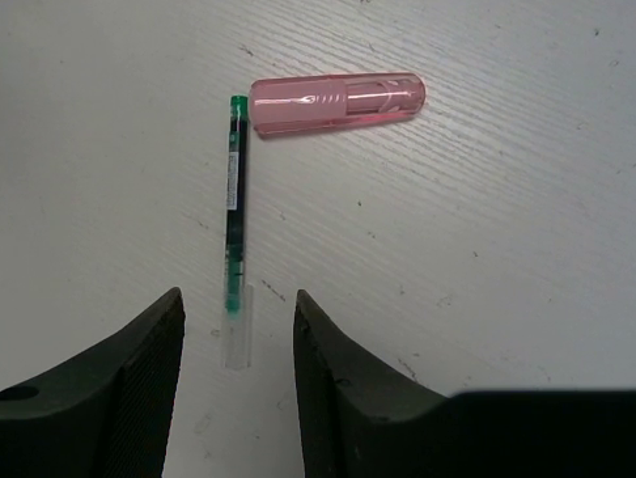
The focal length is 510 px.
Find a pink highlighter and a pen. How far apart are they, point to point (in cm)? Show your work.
Pink highlighter: at (333, 101), depth ≈ 25.0 cm
Pen: at (237, 291), depth ≈ 27.1 cm
Gap in the image plane ≈ 10.6 cm
Depth gap = 27.1 - 25.0 = 2.1 cm
Total distance = √(gap in the image plane² + depth gap²) = √(10.6² + 2.1²) = 10.8 cm
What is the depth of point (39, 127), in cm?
29.6
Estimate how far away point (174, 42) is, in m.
0.276
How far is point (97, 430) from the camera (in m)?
0.069
